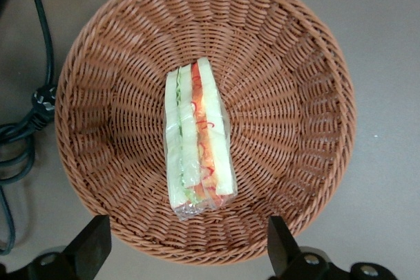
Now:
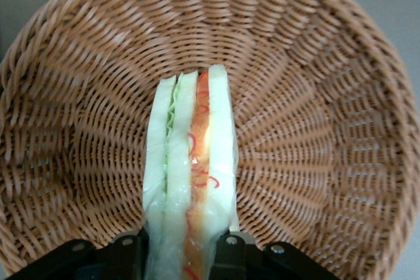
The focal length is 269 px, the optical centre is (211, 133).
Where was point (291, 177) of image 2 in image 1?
[266, 128]
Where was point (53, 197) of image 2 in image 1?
[102, 153]
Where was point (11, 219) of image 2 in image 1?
[79, 166]
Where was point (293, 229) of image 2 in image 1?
[272, 167]
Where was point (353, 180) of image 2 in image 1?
[312, 127]
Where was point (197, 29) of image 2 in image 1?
[190, 26]
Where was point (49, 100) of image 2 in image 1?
[93, 87]
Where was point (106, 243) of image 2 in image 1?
[140, 185]
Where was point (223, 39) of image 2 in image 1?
[209, 31]
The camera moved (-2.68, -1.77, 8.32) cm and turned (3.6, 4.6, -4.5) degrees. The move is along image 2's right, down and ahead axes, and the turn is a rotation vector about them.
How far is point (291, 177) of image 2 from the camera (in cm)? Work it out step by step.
In image 1: (266, 128)
Lens distortion: small
Corrected for the turn = (266, 128) rotated by (-3.6, -4.6, 4.5) degrees = (243, 148)
Shift in x = 243 - 291 = -48 px
Pixels from centre = 243 - 211 = 32 px
Depth = (focal length · move right - pixels from centre · move ahead) / shift = (269 · (-2.68) - 32 · 8.32) / (-48) = (-720.92 - 266.24) / (-48) = -987.16 / (-48) = 20.6 cm
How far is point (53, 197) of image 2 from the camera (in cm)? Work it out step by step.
In image 1: (102, 153)
Lens distortion: small
Corrected for the turn = (102, 153) rotated by (-3.6, -4.6, 4.5) degrees = (73, 161)
Shift in y = 161 - 197 = -36 px
Pixels from centre = 161 - 133 = 28 px
Depth = (focal length · move down - pixels from centre · move ahead) / shift = (269 · (-1.77) - 28 · 8.32) / (-36) = (-476.13 - 232.96) / (-36) = -709.09 / (-36) = 19.7 cm
